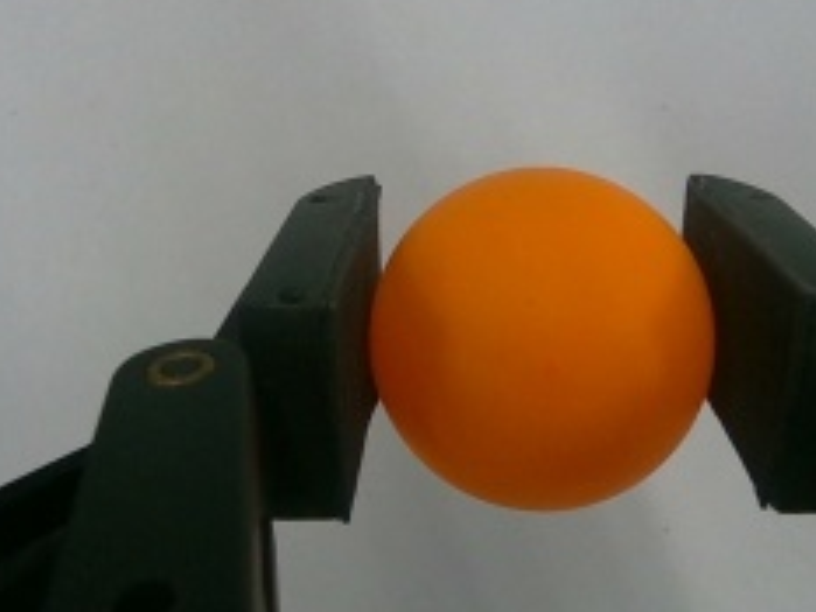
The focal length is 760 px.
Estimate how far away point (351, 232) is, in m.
0.094
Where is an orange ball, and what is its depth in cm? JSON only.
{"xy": [544, 302], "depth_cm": 8.8}
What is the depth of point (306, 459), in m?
0.081
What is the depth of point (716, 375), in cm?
9.7
